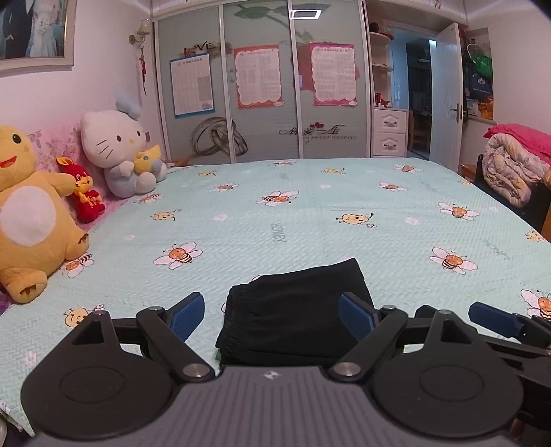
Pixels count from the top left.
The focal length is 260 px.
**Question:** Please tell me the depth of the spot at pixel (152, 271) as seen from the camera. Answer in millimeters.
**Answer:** 644 millimetres

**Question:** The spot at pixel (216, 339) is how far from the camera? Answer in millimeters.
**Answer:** 445 millimetres

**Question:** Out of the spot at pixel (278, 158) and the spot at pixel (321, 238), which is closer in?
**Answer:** the spot at pixel (321, 238)

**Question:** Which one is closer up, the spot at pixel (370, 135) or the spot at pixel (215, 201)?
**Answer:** the spot at pixel (215, 201)

